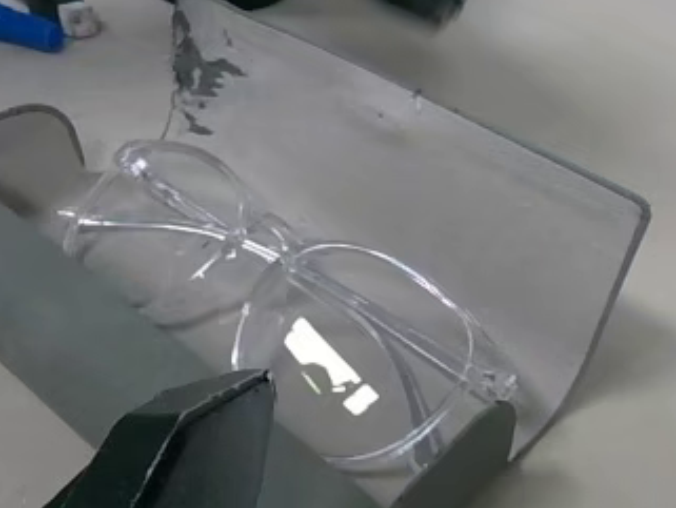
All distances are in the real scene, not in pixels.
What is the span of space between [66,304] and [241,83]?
0.09 meters

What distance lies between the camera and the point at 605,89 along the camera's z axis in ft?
0.96

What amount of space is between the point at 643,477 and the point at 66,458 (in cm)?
11.8

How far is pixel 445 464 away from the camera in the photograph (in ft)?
0.49

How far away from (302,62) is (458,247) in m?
0.07

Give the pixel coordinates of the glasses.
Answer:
[274,296]

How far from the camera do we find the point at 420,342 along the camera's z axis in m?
0.20

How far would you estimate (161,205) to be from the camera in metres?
0.23

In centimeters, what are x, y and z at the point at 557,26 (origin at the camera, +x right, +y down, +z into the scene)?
(8.8, -9.1, 33.0)

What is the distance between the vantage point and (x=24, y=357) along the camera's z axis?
6.83 inches

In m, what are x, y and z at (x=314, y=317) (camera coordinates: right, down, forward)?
(-0.005, 0.015, 0.200)

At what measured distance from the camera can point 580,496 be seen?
16.4 centimetres

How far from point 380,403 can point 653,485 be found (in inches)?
2.41

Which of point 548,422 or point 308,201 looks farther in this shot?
point 308,201

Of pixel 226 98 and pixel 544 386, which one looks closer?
pixel 544 386

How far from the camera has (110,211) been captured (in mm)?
228

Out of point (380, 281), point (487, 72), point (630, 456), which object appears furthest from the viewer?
point (487, 72)

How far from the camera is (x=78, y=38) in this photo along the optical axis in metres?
0.30
